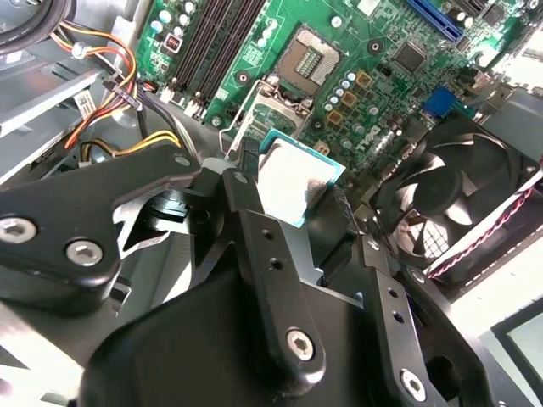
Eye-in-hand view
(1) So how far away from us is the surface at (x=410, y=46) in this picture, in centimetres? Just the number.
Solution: 25.7
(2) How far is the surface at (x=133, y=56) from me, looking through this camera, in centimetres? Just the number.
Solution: 24.0
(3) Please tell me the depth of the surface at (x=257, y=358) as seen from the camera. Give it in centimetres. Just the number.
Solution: 6.3
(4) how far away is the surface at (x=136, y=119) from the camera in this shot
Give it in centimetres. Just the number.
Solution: 29.3
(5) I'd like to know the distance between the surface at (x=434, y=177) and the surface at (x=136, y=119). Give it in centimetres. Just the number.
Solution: 24.4
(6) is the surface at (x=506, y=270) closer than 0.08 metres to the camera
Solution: no
